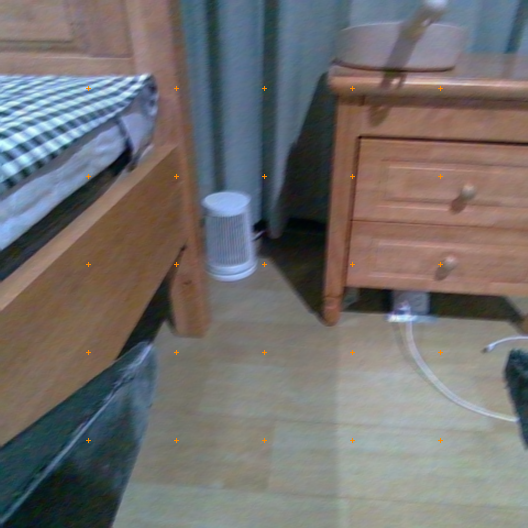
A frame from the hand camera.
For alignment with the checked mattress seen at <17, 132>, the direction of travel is left.
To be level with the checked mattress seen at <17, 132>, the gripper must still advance 11.8 inches.
